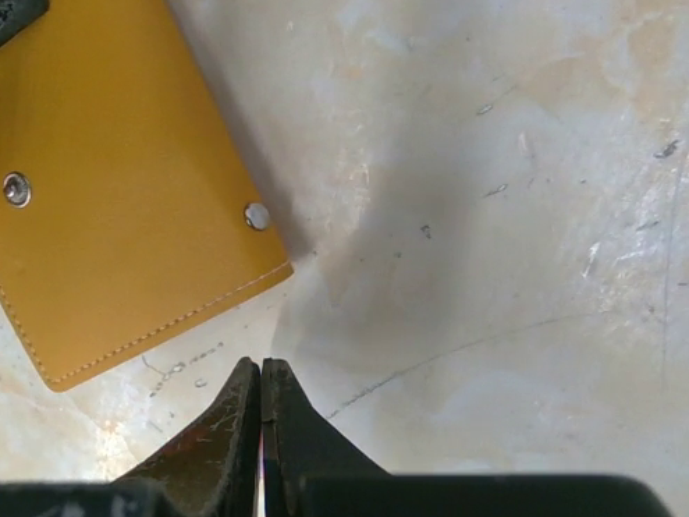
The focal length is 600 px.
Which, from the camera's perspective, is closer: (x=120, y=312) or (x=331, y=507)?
(x=331, y=507)

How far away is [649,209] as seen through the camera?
132mm

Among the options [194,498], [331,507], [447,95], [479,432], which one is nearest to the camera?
[331,507]

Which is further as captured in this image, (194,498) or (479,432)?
(479,432)

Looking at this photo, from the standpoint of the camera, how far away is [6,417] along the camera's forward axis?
19.3cm

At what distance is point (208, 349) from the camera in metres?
0.167

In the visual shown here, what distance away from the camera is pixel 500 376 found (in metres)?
0.150

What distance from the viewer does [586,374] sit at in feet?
0.476

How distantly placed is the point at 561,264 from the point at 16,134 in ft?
0.441

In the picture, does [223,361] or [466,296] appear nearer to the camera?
[466,296]

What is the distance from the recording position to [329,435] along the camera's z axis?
9.3 centimetres

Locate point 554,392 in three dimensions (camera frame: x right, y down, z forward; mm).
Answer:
(50, 32, 148)

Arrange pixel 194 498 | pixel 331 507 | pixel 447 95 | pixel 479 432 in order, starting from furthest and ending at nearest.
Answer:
pixel 479 432
pixel 447 95
pixel 194 498
pixel 331 507

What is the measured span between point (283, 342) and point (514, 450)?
0.213 feet

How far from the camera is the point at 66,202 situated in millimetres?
147

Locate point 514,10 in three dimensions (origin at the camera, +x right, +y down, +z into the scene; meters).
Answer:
(0.034, -0.050, 0.127)

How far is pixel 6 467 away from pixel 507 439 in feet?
0.560

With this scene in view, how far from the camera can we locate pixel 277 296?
157 mm

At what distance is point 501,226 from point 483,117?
2.4 centimetres

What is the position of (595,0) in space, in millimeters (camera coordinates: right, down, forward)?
(48, -50, 124)

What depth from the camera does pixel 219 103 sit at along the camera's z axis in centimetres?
14.6

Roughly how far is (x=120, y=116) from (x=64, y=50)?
2.0cm

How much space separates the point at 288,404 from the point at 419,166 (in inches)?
2.49
